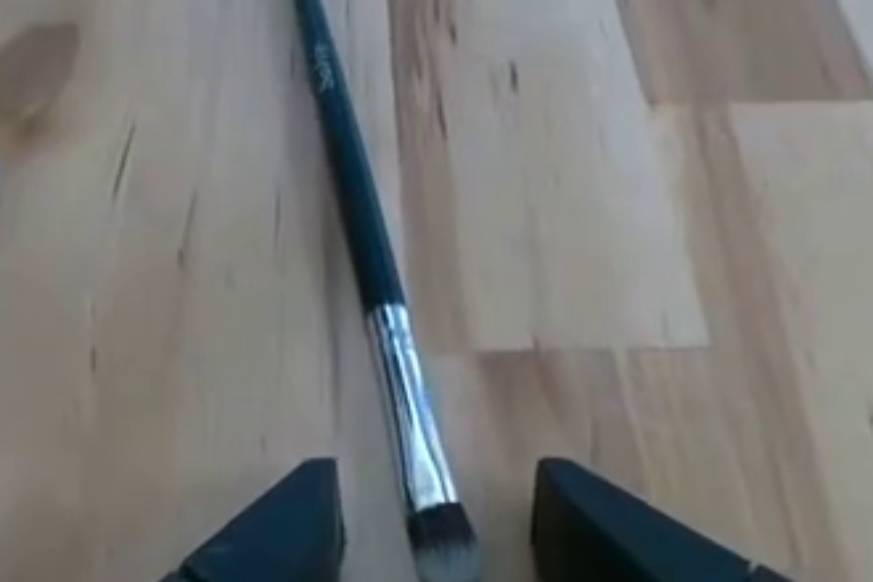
**How much should the hand move in the plane perpendicular to the gripper's axis to point right at the silver ferrule at column 419, row 451? No need to be exact.**
The offset is 4 mm to the left and 3 mm up.

**How far are you from the slim dark-handled brush at column 437, row 519? Measure from the fingertips. No need to be exact.**
4 mm in a straight line.

**Along the approach axis only, how far from the fingertips to the silver ferrule at column 419, row 451? No need to be exact.**
Close to 5 mm.

